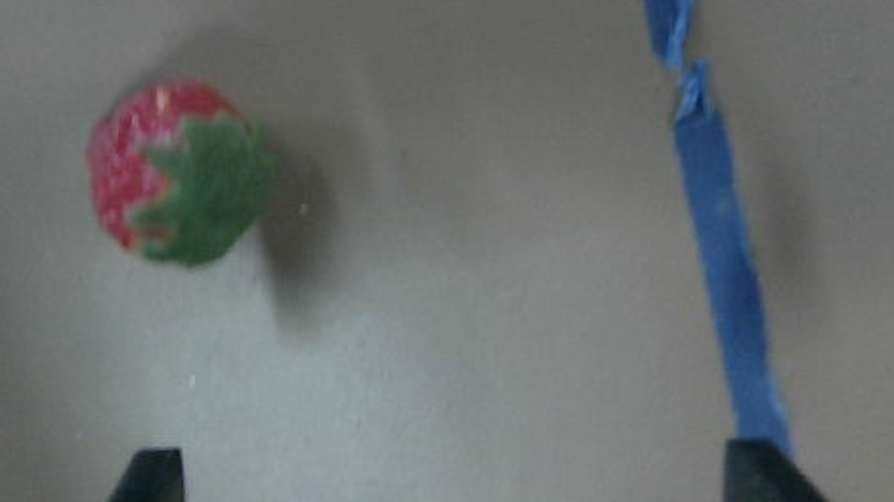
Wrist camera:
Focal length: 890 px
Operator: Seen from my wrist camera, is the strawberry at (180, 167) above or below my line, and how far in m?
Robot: 0.052m up
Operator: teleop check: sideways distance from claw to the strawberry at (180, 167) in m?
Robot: 0.052m to the left
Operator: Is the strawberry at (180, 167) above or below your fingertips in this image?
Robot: above
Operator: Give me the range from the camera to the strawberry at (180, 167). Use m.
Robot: 0.175m
